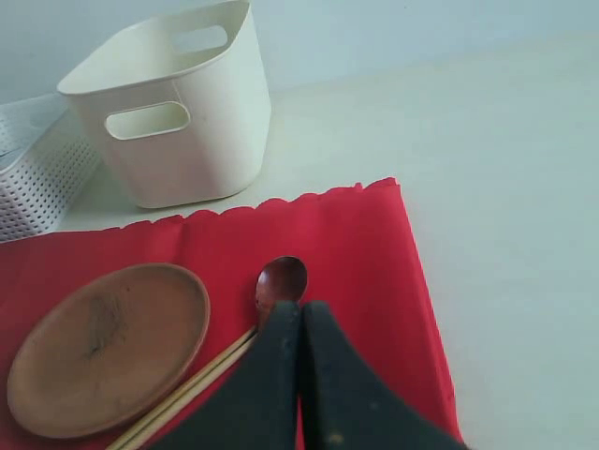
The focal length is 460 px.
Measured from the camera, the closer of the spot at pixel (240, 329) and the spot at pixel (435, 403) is the spot at pixel (435, 403).
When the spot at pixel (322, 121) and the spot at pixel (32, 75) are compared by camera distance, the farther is the spot at pixel (32, 75).
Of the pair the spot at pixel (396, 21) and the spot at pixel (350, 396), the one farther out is the spot at pixel (396, 21).
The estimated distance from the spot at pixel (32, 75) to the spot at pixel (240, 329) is 596 millimeters.
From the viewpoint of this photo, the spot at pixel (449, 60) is 643 millimeters away.
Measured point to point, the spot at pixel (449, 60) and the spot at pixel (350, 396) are 646 millimeters apart.
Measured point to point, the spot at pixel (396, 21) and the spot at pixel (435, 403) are 515 millimeters apart.
